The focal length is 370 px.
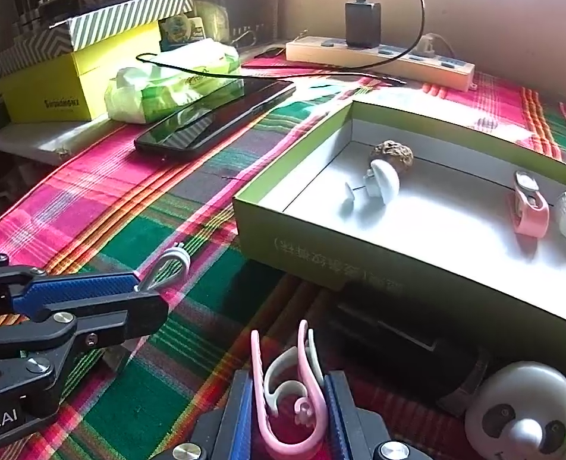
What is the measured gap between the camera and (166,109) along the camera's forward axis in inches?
13.25

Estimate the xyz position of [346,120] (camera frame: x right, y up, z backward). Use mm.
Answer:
(45, 80, -254)

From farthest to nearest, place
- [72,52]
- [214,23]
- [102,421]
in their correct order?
[214,23], [72,52], [102,421]

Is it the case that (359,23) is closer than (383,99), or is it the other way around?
(383,99)

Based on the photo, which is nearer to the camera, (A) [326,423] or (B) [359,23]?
(A) [326,423]

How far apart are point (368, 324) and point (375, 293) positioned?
0.79 inches

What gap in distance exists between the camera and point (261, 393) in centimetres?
10.8

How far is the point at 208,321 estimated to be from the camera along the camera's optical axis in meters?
0.159

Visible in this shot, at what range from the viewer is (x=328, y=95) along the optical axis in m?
0.362

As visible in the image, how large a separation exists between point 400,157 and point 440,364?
137 millimetres

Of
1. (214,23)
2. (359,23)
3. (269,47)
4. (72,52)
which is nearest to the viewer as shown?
(72,52)

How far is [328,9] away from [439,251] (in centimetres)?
56.7

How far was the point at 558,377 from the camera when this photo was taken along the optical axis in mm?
93

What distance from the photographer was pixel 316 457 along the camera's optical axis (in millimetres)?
109

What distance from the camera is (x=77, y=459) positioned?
10.9cm

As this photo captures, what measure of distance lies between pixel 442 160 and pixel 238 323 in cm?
18.2

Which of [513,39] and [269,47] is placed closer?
[513,39]

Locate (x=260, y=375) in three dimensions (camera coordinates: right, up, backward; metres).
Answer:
(-0.008, -0.048, -0.114)

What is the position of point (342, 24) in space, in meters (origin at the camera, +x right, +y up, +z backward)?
(0.102, 0.371, -0.575)

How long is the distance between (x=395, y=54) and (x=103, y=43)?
0.358m

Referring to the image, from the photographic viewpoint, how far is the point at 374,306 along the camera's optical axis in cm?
13.9

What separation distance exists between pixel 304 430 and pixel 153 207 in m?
0.175

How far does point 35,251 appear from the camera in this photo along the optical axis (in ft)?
0.693
